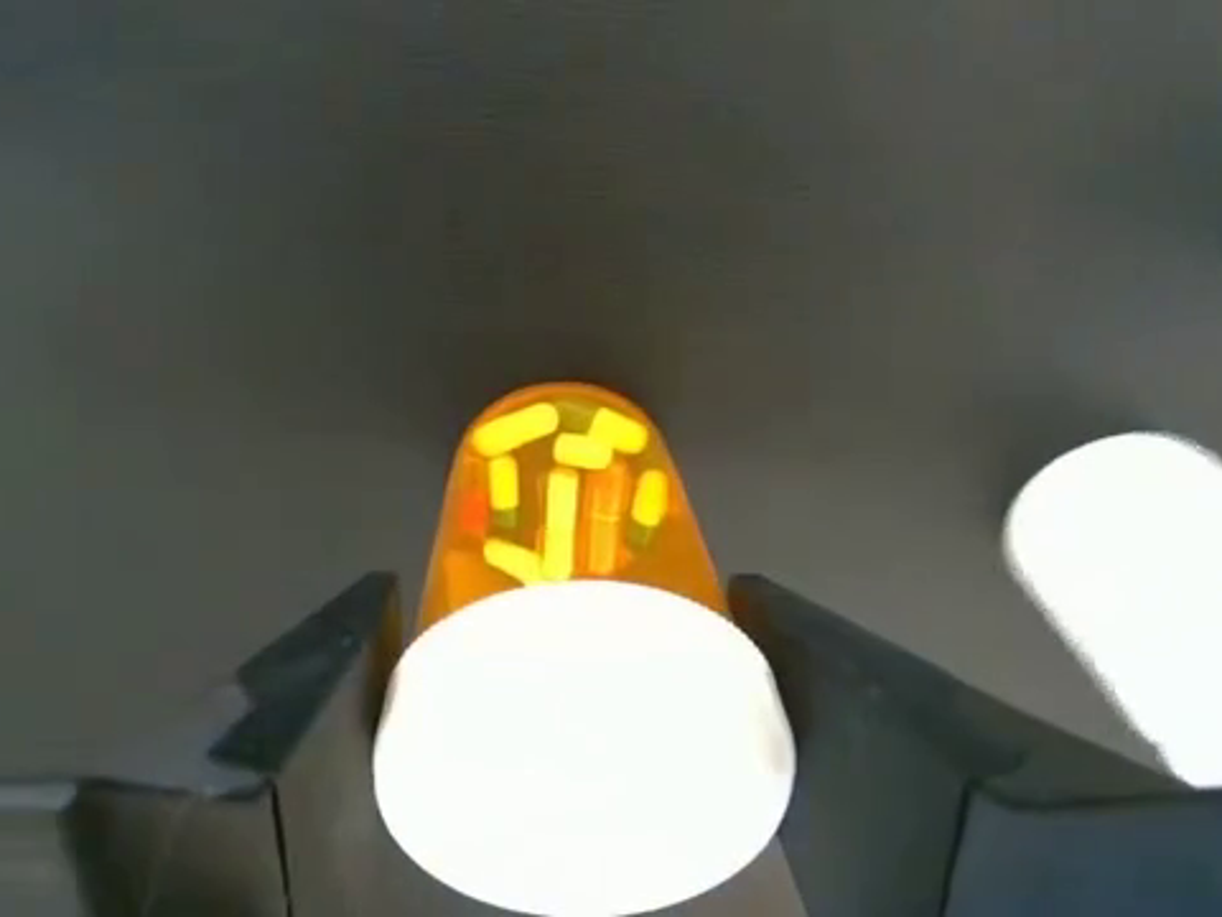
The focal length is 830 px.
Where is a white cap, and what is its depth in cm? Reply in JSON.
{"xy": [589, 742], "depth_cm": 8.4}
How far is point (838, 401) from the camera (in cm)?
14.1
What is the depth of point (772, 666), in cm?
9.0
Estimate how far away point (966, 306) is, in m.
0.132
